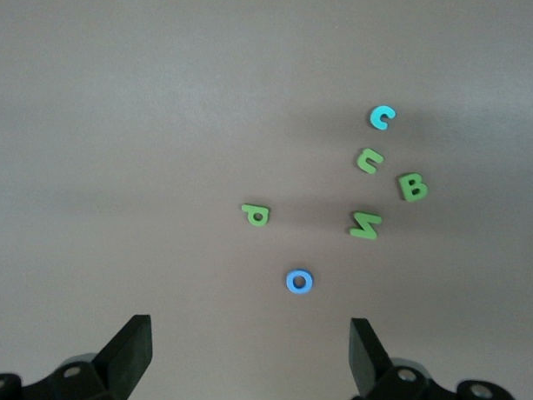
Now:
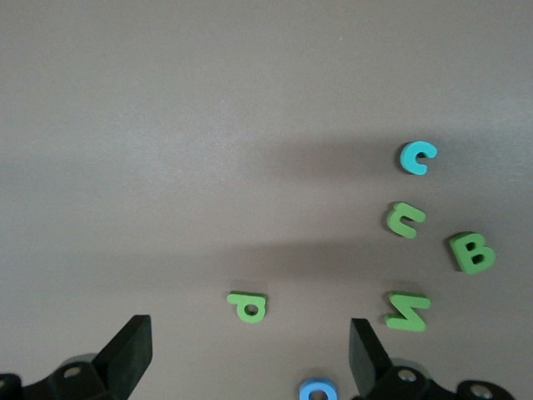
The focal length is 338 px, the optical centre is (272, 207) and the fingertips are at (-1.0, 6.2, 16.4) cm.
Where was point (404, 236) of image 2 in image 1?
[368, 172]
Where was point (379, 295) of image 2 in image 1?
[347, 213]
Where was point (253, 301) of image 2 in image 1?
[259, 211]
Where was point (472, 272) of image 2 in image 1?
[411, 200]
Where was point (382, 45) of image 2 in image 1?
[364, 34]
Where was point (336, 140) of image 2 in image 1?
[326, 101]
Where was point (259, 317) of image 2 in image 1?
[263, 222]
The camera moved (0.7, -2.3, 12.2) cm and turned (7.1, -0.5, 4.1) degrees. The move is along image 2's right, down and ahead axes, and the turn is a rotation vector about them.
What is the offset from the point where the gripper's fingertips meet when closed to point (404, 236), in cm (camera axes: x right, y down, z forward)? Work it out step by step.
Same point in image 1: (368, 172)
Lens distortion: small
Without the rotation = (368, 172) rotated by (-7.1, 0.5, -4.1) degrees = (369, 207)
Shift in x = 369 - 404 = -35 px
Pixels from centre = 369 - 272 = 97 px
Depth = (focal length · move right - pixels from centre · move ahead) / shift = (338 · 0.7 - 97 · 12.2) / (-35) = (236.6 - 1183.4) / (-35) = -946.8 / (-35) = 27.1 cm
Right of the camera = (x - centre x) · depth / focal length = (404 - 272) · 27.1 / 338 = 10.6 cm
Down from the camera = (y - centre y) · depth / focal length = (236 - 207) · 27.1 / 338 = 2.3 cm
Offset = (right, down, depth) - fingertips = (10.6, 2.3, 27.1) - (-1.0, 6.2, 16.4) = (11.6, -3.9, 10.7) cm
Is that point where the fingertips would close? no
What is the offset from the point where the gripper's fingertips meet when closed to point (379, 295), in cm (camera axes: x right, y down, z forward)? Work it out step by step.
Same point in image 1: (347, 213)
Lens distortion: small
Without the rotation = (347, 213) rotated by (-7.1, 0.5, -4.1) degrees = (353, 250)
Shift in y = 250 - 295 = -45 px
Pixels from centre = 250 - 207 = 43 px
Depth = (focal length · move down - pixels from centre · move ahead) / shift = (338 · (-2.3) - 43 · 12.2) / (-45) = (-777.4 - 524.6) / (-45) = -1302 / (-45) = 28.9 cm
Right of the camera = (x - centre x) · depth / focal length = (379 - 272) · 28.9 / 338 = 9.1 cm
Down from the camera = (y - centre y) · depth / focal length = (295 - 207) · 28.9 / 338 = 7.5 cm
Offset = (right, down, depth) - fingertips = (9.1, 7.5, 28.9) - (-1.0, 6.2, 16.4) = (10.1, 1.3, 12.5) cm
Is that point where the fingertips would close? no
